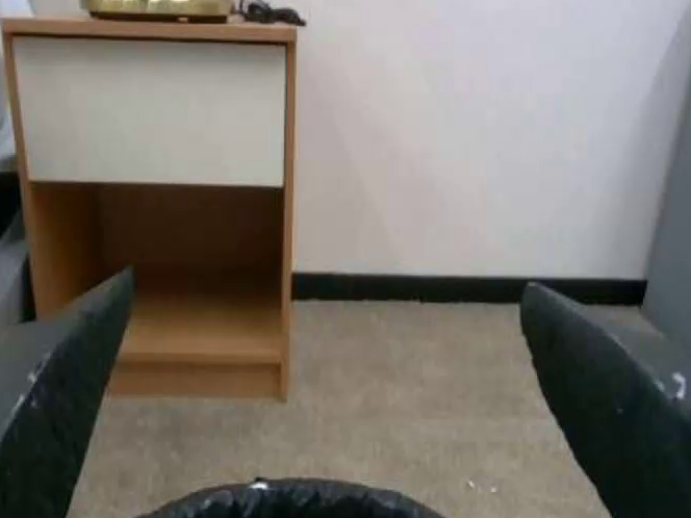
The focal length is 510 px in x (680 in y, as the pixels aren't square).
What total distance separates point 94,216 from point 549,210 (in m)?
0.958

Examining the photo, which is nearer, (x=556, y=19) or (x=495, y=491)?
(x=495, y=491)

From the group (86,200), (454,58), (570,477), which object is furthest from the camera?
(454,58)

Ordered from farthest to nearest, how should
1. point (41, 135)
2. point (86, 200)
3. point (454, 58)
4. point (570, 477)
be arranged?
point (454, 58) > point (86, 200) > point (570, 477) > point (41, 135)

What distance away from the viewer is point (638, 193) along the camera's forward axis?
1184mm

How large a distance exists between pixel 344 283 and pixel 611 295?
2.019 ft

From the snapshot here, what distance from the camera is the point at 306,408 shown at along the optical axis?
822mm

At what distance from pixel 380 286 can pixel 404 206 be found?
0.466 feet

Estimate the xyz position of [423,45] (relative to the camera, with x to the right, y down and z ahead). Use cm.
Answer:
(14.9, -31.5, 104.6)

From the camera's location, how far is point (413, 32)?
1.036 metres

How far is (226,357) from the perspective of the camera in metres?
0.796

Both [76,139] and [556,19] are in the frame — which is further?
[556,19]

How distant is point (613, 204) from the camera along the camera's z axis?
46.53 inches

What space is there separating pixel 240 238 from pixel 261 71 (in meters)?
0.422

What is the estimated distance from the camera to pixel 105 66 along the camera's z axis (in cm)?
65.0

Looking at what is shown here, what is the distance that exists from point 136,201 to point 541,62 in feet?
2.778

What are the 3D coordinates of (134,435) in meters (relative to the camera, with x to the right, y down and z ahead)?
(-0.315, 0.198, 0.719)

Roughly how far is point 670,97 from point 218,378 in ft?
3.324

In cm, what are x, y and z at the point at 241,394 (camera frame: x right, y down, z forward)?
(-17.2, 16.9, 82.3)

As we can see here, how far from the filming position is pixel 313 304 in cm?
111.1

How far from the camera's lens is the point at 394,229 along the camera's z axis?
1126 millimetres

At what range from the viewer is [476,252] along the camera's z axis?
1164 mm

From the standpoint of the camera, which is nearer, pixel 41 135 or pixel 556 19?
pixel 41 135
